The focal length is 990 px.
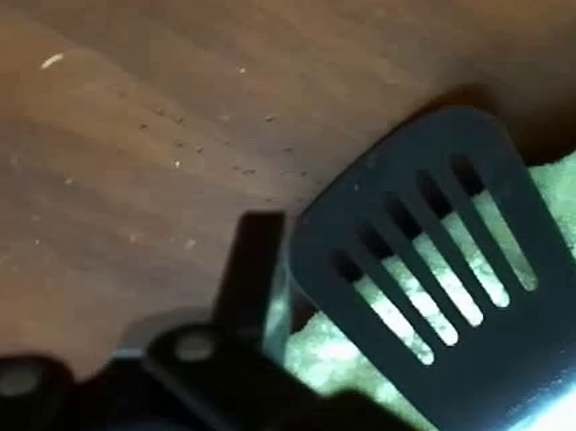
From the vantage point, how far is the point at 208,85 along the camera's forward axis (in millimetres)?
305

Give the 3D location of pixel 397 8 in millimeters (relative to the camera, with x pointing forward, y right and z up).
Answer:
(290, 33, 62)

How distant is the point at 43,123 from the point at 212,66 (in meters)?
0.056

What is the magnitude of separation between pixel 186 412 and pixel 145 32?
201 mm

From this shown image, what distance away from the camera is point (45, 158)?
319 mm

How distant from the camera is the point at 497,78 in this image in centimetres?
30.3

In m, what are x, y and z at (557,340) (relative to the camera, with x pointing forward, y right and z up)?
(0.307, 0.084, -0.039)

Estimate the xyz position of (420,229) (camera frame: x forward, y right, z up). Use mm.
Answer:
(322, 43, -4)

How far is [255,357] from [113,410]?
0.055 feet

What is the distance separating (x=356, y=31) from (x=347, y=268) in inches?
3.18

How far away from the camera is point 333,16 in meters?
0.291

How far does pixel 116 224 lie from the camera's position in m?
0.334

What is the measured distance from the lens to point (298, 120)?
31.2cm

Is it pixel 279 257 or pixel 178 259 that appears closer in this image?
pixel 279 257

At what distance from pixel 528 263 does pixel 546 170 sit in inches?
1.17

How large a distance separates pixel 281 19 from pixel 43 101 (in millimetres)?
78

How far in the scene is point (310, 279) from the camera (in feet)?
1.078

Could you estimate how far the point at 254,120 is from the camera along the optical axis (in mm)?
312

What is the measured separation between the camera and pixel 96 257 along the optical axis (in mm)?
342
